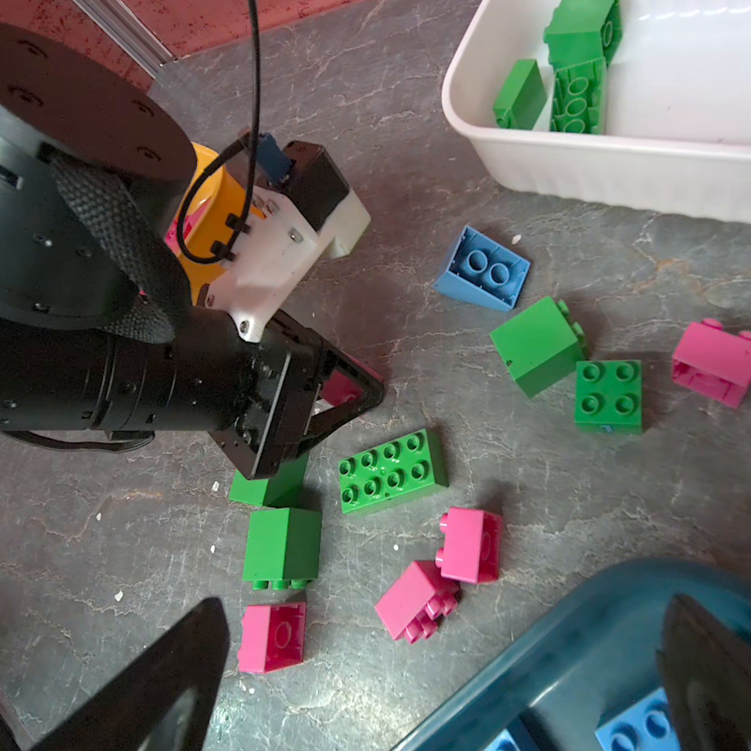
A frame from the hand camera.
[request] Suppose the small green square brick at column 284, row 534 and the pink brick at column 473, row 528 swapped positions. From the camera's view, which side of the small green square brick at column 284, row 534 would the pink brick at column 473, row 528 sit on, right or left?
[reply] left
[request] Is it wrong to say the pink brick at column 473, row 528 isn't to the left of the small green square brick at column 284, row 534?
[reply] no
